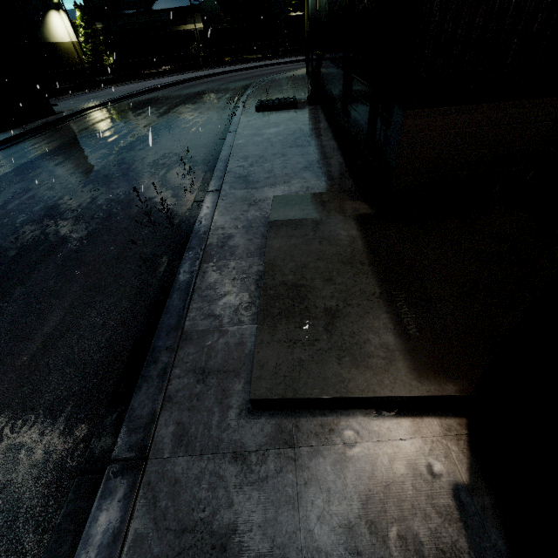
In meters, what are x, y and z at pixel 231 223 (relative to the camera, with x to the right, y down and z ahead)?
(-0.91, -1.06, 5.34)

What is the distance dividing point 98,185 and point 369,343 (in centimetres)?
909

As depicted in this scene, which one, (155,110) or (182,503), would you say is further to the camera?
(155,110)

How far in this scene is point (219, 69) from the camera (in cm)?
3681

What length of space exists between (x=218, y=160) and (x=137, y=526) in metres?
8.12

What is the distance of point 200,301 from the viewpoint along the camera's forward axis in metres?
3.80

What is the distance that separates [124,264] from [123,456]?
3.56 m

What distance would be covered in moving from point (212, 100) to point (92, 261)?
17958mm

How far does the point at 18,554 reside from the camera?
86.4 inches

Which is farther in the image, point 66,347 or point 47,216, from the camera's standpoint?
point 47,216

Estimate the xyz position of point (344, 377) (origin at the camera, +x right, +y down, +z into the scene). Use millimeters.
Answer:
(599, 900, 2537)

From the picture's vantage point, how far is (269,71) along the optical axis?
103 ft

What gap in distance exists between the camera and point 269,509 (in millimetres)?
2057

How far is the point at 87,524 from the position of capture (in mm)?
2064

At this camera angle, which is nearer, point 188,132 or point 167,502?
point 167,502

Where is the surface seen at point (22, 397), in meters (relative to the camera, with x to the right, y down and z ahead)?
(-2.97, 1.37, 3.23)

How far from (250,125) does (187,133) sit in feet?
10.1

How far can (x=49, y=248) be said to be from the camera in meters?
5.78

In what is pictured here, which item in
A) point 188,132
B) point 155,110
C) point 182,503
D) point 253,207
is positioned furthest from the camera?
point 155,110

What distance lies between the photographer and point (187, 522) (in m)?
2.04

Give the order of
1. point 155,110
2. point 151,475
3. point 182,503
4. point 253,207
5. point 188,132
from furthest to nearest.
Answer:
point 155,110, point 188,132, point 253,207, point 151,475, point 182,503

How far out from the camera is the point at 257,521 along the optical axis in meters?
2.01

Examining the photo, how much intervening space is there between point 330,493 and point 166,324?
2509 millimetres
